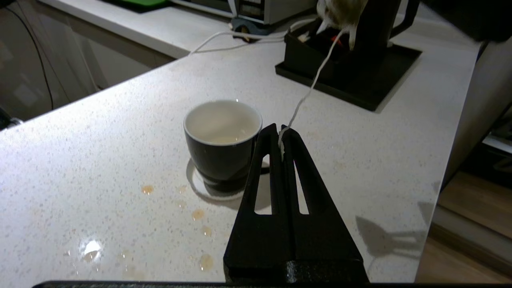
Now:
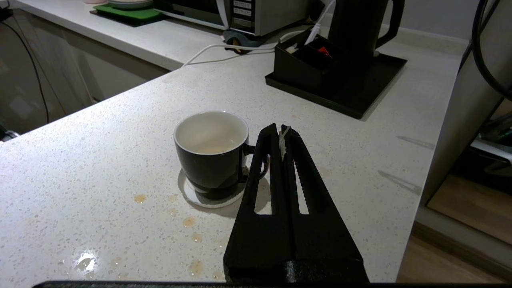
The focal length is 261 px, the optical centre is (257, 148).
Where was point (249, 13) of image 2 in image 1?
[258, 1]
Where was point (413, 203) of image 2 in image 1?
[431, 199]
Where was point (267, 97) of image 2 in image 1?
[277, 87]
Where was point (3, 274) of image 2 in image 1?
[8, 264]
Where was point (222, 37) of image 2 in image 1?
[230, 25]
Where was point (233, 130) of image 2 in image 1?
[245, 119]
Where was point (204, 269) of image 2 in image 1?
[214, 264]
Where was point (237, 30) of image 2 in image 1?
[246, 17]
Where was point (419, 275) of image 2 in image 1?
[424, 270]
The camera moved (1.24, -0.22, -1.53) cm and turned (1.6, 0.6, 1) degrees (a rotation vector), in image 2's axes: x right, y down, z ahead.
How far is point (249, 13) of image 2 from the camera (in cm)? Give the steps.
In image 1: (258, 1)
Lens distortion: small
Without the rotation = (258, 1) rotated by (-1.6, -0.6, -1) degrees = (253, 10)
Parallax in x = 253 - 249 = 4 px, too small to triangulate
Depth by eye ≈ 75.0 cm
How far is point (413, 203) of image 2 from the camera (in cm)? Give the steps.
In image 1: (431, 199)
Lens distortion: small
Without the rotation = (431, 199) rotated by (-1.6, -0.6, -1) degrees = (429, 203)
Parallax in x = 429 - 413 = 16 px
Pixels from centre = 429 - 257 = 172 px
Depth = (focal length × move right - pixels from centre × move ahead) / parallax = (261 × 1.24 - 172 × (-1.53)) / 16 = (323.64 - (-263.16)) / 16 = 586.8 / 16 = 36.7 cm
